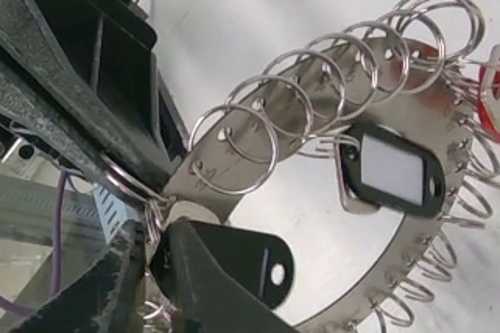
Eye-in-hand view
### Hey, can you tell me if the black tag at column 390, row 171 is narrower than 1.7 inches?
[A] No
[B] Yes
[B] Yes

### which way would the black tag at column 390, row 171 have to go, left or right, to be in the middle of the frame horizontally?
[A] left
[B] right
[A] left

